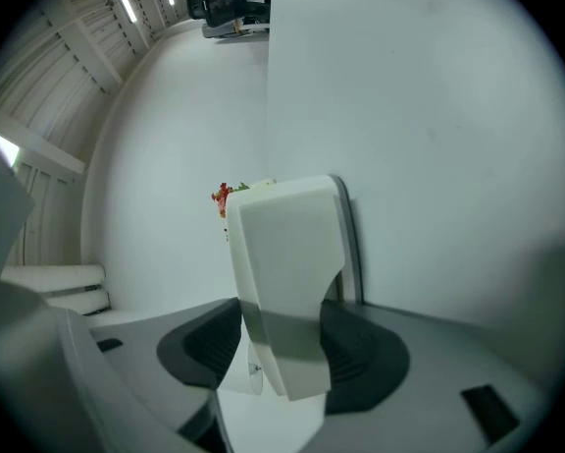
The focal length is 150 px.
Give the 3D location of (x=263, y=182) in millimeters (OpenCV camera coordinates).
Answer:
(-56, -132, 426)

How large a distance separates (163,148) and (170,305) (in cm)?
126.2

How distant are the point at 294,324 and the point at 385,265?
0.071 metres

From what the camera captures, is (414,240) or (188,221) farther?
(188,221)

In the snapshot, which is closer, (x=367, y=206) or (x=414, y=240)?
(x=414, y=240)

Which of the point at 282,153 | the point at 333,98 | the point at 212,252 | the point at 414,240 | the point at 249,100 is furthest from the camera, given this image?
the point at 249,100

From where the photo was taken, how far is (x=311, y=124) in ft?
0.358

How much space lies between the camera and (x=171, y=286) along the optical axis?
2.824 feet

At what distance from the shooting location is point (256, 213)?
0.288 feet

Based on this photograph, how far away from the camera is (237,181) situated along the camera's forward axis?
995mm

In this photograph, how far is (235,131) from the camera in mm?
1052

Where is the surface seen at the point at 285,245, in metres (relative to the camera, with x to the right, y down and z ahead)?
(0.002, 0.012, 0.091)

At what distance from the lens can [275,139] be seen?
0.273 meters

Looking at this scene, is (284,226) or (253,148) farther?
(253,148)

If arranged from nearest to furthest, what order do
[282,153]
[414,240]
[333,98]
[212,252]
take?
[414,240], [333,98], [282,153], [212,252]

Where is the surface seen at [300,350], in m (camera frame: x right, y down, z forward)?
(0.015, 0.095, 0.094)

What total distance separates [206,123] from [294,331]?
150.8cm

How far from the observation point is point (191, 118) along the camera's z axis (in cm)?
102.6

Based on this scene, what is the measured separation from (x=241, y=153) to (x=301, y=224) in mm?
1131

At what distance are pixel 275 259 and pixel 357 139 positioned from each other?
0.083 metres

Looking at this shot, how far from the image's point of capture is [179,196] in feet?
3.098

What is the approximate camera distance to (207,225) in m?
0.952

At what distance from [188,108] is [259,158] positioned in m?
0.960
